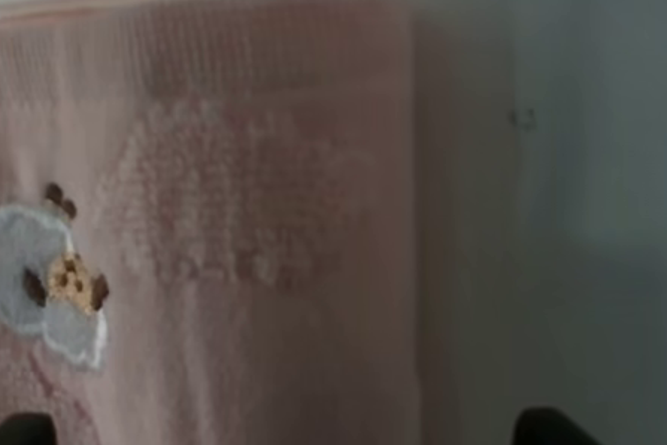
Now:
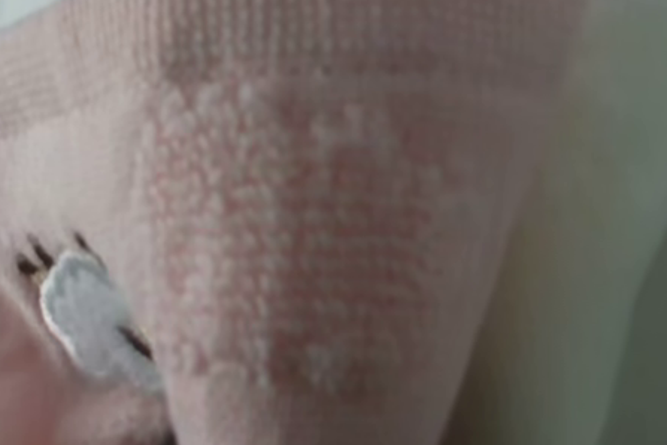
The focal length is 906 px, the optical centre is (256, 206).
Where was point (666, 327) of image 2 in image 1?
out of view
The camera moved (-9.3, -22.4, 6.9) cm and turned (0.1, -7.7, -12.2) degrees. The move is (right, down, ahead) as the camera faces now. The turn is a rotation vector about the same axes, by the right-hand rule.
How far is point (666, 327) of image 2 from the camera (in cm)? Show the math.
Match in image 1: out of view, so can't triangulate
Estimated depth ≈ 15.0 cm
